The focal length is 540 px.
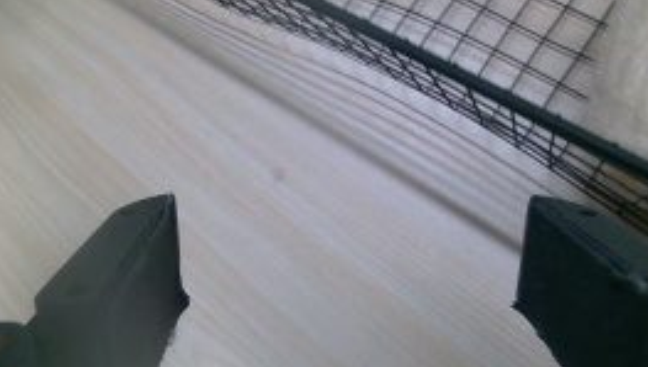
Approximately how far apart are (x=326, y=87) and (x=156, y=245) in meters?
0.152

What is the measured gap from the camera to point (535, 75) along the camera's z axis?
19.7 cm

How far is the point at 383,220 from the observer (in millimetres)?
205

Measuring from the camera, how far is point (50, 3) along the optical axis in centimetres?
30.0

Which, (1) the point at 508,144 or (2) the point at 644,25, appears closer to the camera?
(2) the point at 644,25

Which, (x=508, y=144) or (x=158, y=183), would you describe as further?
(x=158, y=183)

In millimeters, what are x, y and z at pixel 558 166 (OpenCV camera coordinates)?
(81, -6, 188)

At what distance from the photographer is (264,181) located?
0.227 meters

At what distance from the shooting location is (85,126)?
0.885 feet

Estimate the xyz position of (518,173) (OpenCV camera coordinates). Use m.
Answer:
(0.069, -0.003, 0.192)

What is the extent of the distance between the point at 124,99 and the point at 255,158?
0.083 m

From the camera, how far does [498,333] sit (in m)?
0.183

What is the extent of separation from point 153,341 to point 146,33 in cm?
22.1

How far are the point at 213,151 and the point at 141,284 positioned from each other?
16.5 cm

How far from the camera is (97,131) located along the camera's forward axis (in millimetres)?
266

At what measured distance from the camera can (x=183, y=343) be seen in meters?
0.223

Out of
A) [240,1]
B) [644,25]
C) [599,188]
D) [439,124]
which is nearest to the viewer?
[644,25]

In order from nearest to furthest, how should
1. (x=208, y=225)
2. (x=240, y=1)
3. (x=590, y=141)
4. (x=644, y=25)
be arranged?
1. (x=590, y=141)
2. (x=644, y=25)
3. (x=208, y=225)
4. (x=240, y=1)

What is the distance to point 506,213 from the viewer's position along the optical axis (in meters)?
0.191

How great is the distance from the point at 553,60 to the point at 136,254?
17.1cm

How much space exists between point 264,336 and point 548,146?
0.418ft

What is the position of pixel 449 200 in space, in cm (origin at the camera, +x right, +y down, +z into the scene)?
(4.6, 0.6, 19.9)

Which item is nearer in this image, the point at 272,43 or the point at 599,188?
the point at 599,188
